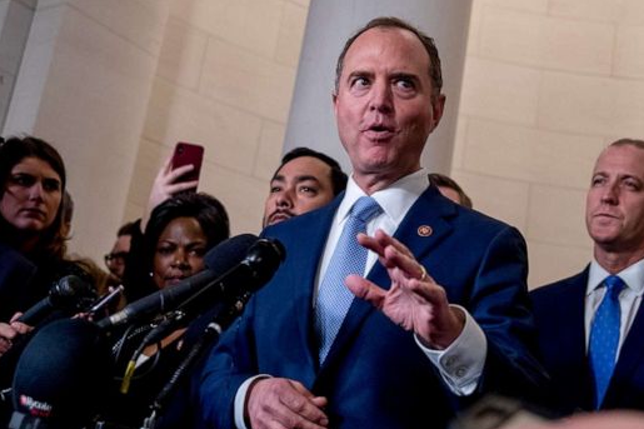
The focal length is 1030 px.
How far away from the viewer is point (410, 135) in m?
2.38

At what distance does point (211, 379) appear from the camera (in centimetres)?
234

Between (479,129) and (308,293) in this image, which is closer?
(308,293)

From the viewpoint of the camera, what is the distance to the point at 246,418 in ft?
6.79

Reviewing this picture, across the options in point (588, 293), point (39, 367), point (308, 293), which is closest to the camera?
point (39, 367)

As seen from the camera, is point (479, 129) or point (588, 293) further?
point (479, 129)

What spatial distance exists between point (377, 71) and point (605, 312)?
1637 mm

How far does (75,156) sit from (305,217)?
3751 millimetres

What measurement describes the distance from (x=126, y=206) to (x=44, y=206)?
2.87 meters

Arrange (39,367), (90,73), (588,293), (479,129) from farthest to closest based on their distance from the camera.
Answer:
(479,129) > (90,73) > (588,293) > (39,367)

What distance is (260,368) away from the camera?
2.31 meters

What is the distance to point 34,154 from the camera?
373cm

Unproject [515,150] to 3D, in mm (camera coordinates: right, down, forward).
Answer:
(1391, -458, 7360)

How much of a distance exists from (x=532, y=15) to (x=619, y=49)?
2.26ft

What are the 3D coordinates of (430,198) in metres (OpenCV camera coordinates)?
(0.25, -0.04, 2.37)

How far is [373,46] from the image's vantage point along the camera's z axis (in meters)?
2.46

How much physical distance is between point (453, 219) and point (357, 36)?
1.79 ft

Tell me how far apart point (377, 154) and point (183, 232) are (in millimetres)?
1541

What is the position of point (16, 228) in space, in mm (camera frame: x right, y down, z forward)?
(-1075, 48, 3653)

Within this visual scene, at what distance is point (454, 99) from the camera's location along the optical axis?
5.00m

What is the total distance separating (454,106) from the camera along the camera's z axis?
4983 mm

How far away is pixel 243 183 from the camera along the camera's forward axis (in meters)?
6.88

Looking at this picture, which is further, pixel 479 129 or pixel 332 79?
pixel 479 129
